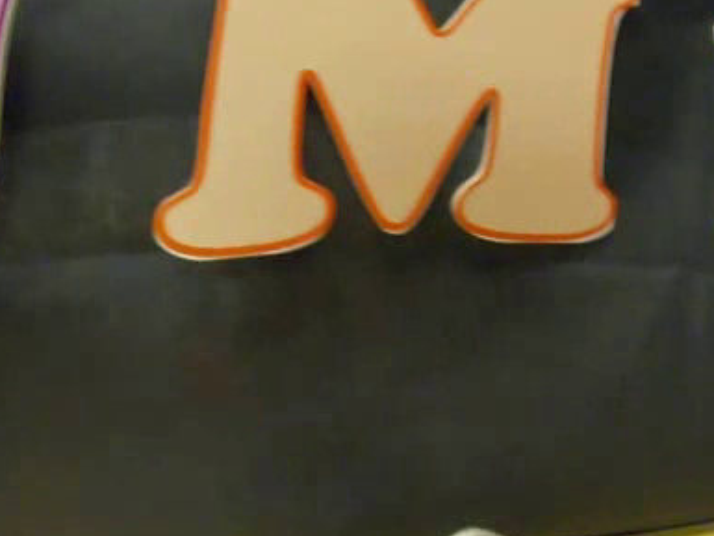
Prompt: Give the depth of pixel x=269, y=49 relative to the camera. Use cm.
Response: About 36.0 cm.

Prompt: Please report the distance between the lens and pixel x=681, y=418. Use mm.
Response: About 431 mm.

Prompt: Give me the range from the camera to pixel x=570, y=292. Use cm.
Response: About 41.7 cm.

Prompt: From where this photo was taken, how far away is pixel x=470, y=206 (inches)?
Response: About 15.5 in.

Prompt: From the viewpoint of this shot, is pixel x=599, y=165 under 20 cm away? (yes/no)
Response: No.

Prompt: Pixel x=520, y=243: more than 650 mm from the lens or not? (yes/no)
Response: No.

